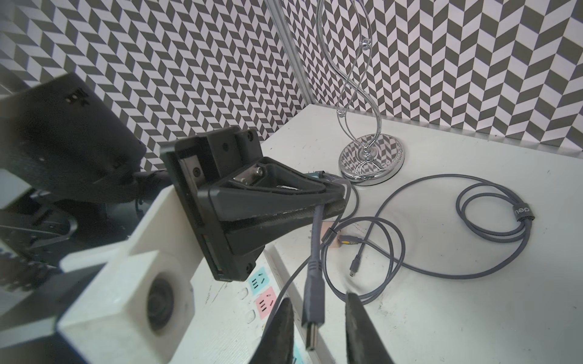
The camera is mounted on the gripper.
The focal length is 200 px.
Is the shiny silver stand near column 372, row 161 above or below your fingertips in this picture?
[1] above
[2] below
[1] above
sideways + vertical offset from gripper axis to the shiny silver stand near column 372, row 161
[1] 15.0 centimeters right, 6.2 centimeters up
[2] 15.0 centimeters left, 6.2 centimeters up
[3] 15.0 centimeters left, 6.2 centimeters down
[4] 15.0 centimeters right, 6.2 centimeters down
[4] 15.0 centimeters right, 6.2 centimeters down
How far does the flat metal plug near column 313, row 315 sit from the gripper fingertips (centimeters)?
1.9 centimeters
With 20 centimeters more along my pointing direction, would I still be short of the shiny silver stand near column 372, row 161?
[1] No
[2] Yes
[2] Yes
